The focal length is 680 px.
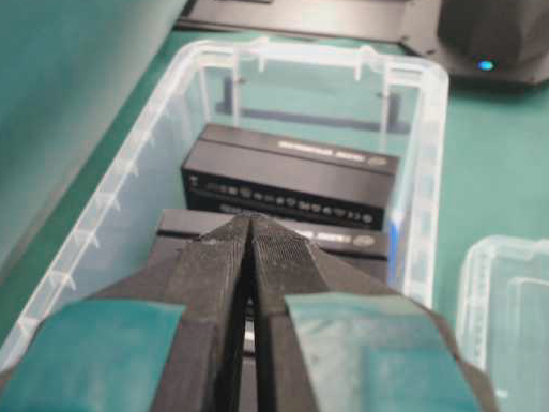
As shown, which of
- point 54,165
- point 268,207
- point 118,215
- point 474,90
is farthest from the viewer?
point 474,90

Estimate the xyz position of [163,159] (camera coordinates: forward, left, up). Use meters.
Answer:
(0.451, 0.074, 0.031)

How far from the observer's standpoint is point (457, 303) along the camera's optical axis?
522 millimetres

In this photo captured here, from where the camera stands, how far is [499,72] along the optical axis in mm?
717

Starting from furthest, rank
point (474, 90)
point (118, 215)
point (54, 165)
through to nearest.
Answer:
point (474, 90), point (54, 165), point (118, 215)

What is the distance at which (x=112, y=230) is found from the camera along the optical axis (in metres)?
0.389

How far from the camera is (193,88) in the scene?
490 mm

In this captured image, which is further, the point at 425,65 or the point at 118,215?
the point at 425,65

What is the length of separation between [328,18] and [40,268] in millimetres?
486

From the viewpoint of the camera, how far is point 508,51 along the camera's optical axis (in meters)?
0.717

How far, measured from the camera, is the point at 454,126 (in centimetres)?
68.5

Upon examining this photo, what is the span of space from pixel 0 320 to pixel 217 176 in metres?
0.212

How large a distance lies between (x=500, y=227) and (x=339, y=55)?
0.217 metres

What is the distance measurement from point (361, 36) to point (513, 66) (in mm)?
179

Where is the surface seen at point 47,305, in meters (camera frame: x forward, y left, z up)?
(0.338, 0.114, -0.050)

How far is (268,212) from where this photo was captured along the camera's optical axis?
1.541ft

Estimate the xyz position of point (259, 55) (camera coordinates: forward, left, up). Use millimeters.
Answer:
(485, 11, 107)

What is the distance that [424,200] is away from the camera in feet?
1.243

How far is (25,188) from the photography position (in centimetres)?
57.1

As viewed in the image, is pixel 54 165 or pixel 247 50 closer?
pixel 247 50

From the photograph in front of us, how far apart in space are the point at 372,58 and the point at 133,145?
175mm

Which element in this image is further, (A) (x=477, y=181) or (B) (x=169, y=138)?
(A) (x=477, y=181)

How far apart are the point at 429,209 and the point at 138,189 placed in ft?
0.570
